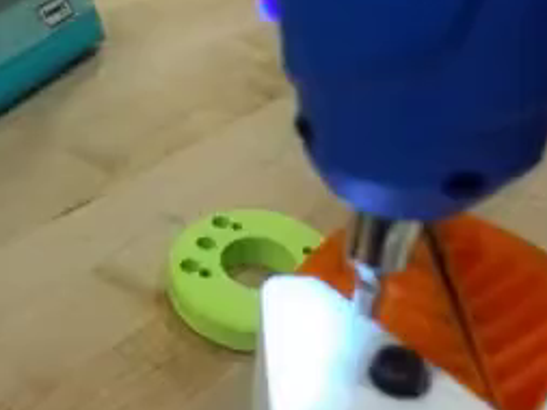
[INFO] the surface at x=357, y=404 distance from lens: 4 in
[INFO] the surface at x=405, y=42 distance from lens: 3 in
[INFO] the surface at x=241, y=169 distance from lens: 19 in
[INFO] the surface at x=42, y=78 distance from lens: 20 in
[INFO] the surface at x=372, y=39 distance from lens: 4 in
